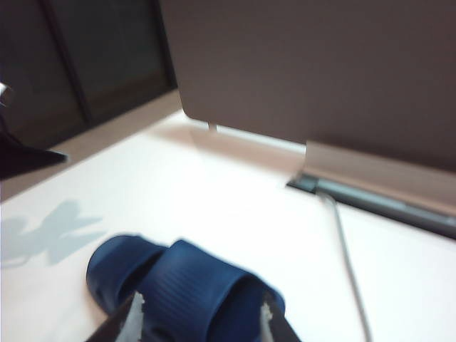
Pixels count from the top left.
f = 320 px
Measured along the approach axis, the fingertips are short of the slippers at (207,286) by 170 mm.
